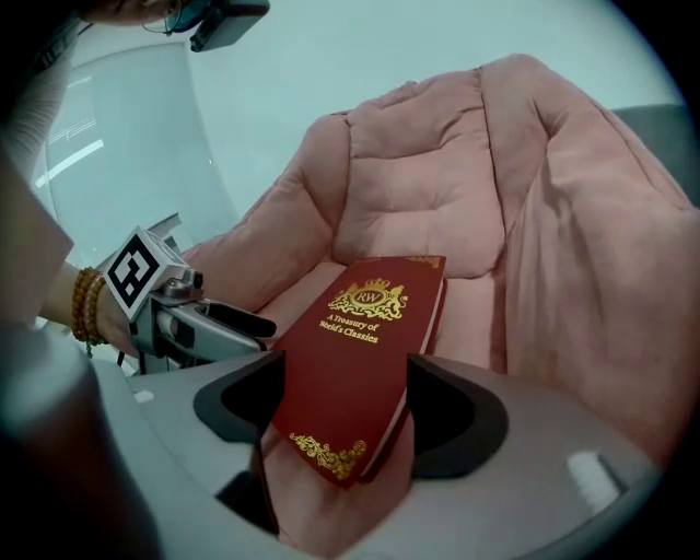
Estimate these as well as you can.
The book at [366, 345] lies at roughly 0.146 m from the camera.
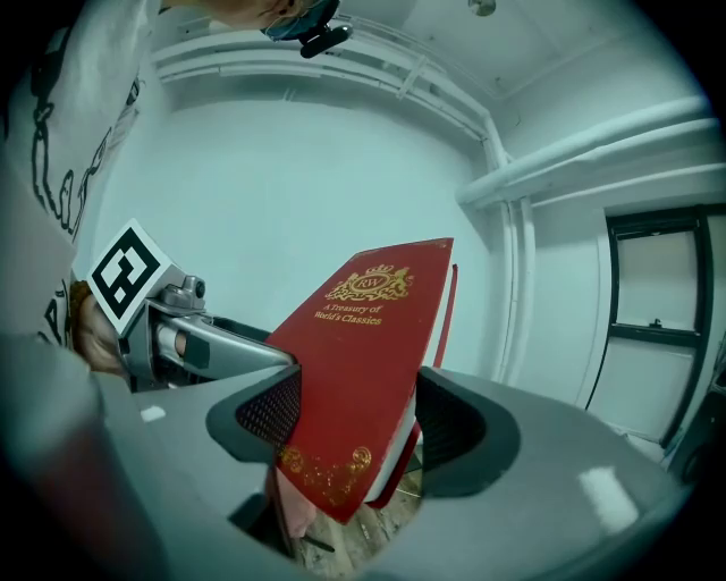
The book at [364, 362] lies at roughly 0.101 m from the camera.
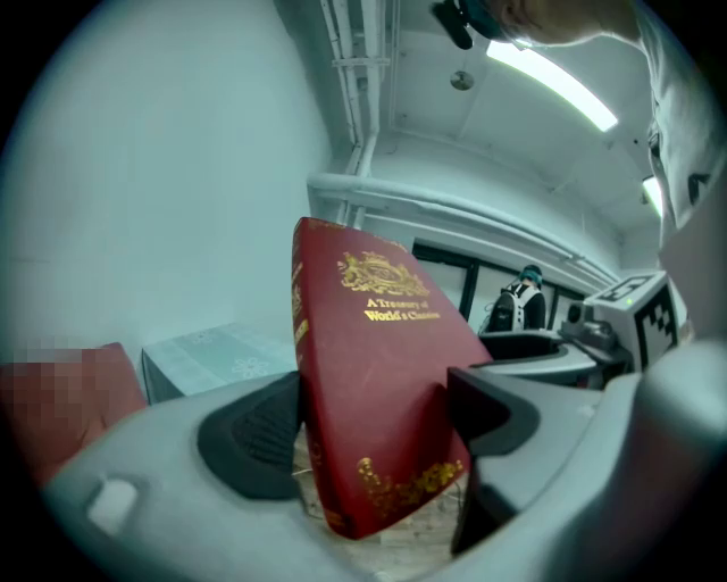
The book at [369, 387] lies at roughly 0.079 m from the camera.
